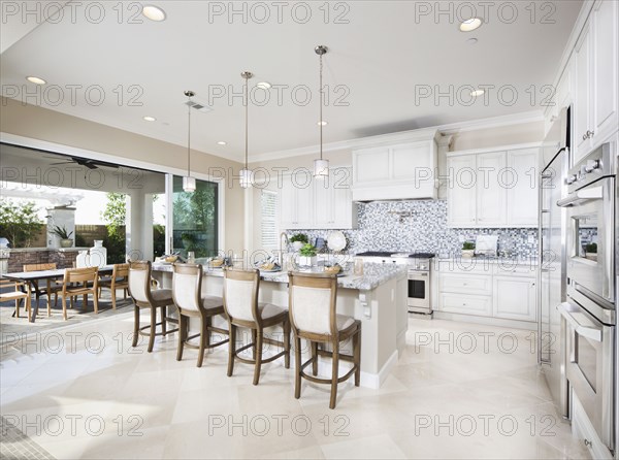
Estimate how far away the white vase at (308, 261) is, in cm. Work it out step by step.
Opposite edges: (298, 261), (317, 261)
Physical size ≈ 19.2 cm
Apparent size = 317 − 298 = 19 px
Focal length ≈ 320 px
Distance = focal length × physical size / apparent size = 320 × 19.2 / 19 = 323.4 cm
